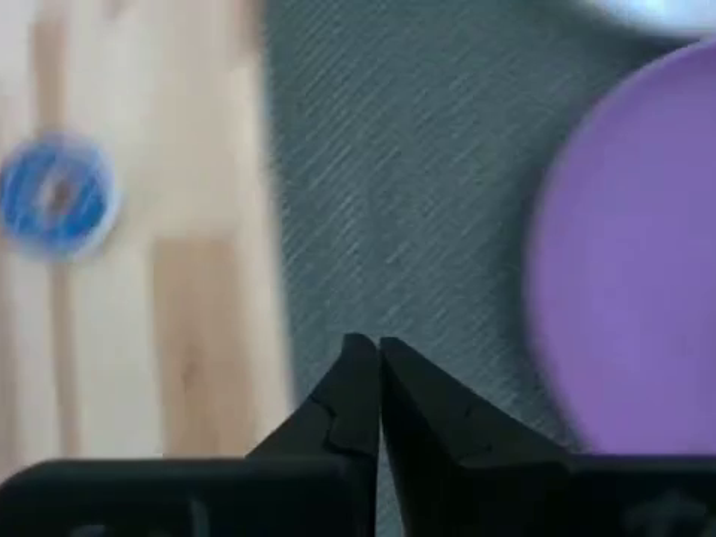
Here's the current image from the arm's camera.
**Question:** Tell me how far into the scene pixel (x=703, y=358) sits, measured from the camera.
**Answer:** 21.5 centimetres

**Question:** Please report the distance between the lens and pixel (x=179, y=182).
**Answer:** 20.6 centimetres

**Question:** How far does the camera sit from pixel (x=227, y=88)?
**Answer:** 20.9 centimetres

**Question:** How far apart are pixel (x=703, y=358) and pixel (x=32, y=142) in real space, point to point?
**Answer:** 30.6 centimetres

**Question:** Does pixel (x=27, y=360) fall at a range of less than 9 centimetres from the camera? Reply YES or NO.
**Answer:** NO

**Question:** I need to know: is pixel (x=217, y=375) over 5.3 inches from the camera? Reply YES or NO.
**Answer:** YES

